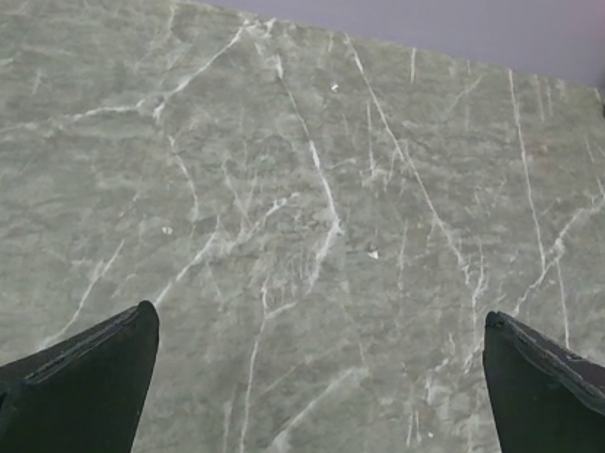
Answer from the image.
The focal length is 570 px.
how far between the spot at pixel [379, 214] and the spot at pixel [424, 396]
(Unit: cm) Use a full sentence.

A string stretched from the spot at pixel [379, 214] to the spot at pixel [424, 396] would measure 17.2 cm.

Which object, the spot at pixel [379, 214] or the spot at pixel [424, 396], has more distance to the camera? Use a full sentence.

Comparing the spot at pixel [379, 214] with the spot at pixel [424, 396], the object at greater depth is the spot at pixel [379, 214].

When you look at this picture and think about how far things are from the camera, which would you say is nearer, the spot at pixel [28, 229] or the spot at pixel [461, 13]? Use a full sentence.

Between the spot at pixel [28, 229] and the spot at pixel [461, 13], the one closer to the camera is the spot at pixel [28, 229].

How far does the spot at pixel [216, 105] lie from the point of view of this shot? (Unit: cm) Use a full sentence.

The spot at pixel [216, 105] is at a depth of 53.1 cm.

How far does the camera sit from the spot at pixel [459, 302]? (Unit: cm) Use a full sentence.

Looking through the camera, the spot at pixel [459, 302] is about 50.7 cm away.

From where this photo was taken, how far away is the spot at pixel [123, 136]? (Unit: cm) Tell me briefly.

The spot at pixel [123, 136] sits 47.8 cm from the camera.

